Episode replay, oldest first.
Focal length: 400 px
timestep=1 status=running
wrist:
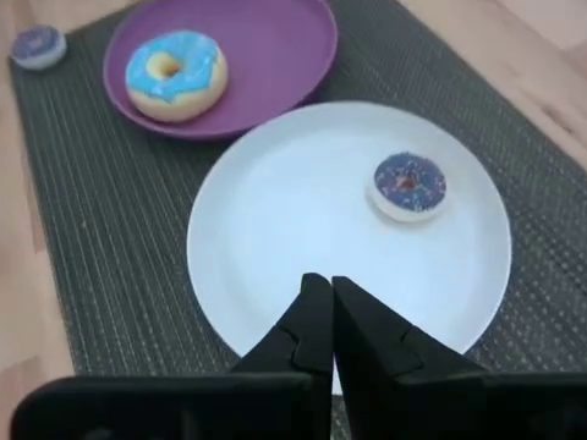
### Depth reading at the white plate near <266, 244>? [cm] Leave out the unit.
26.6

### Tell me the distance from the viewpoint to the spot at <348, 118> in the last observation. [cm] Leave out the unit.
29.3

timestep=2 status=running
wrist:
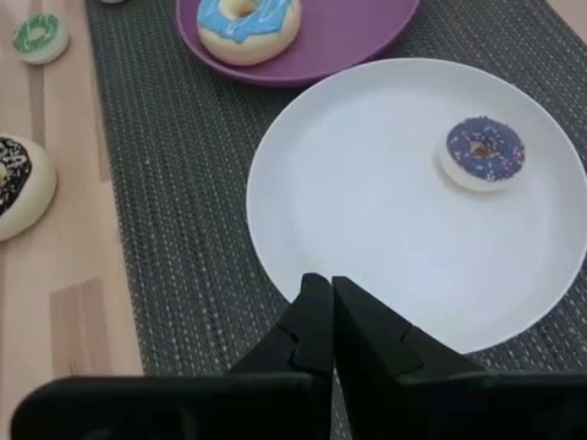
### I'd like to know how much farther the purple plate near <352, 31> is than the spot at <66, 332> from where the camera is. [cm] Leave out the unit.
5.9

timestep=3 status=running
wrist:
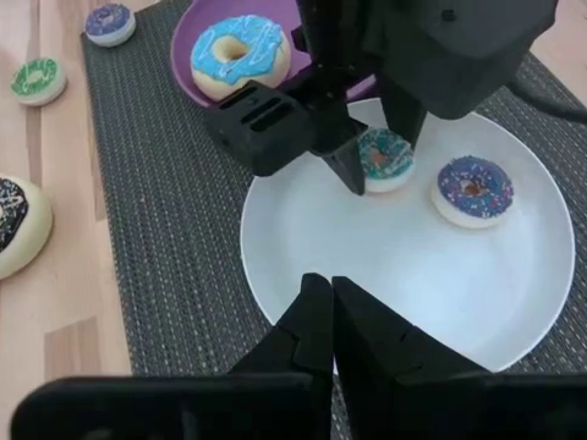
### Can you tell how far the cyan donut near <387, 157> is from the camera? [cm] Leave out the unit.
26.8

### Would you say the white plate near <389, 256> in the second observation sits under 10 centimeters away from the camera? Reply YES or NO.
NO

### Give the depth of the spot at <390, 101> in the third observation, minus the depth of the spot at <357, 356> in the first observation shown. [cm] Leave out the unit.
18.8

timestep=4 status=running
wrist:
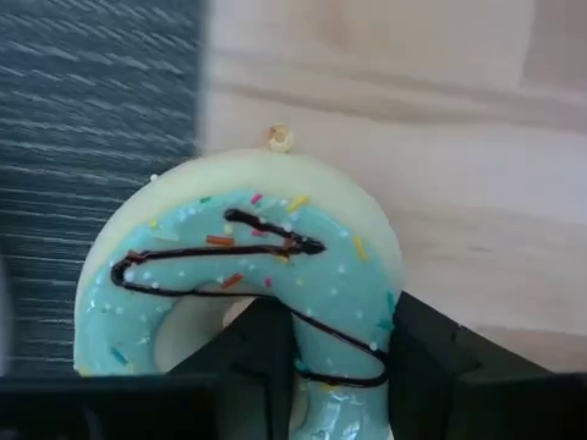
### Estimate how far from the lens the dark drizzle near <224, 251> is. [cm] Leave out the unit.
8.2

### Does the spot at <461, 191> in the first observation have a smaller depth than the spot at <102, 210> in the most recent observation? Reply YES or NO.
NO

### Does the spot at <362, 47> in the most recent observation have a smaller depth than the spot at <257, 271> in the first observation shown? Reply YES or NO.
YES

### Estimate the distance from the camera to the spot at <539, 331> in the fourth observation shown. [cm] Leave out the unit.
15.2

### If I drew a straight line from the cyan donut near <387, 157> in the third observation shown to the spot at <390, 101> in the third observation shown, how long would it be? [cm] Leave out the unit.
3.7

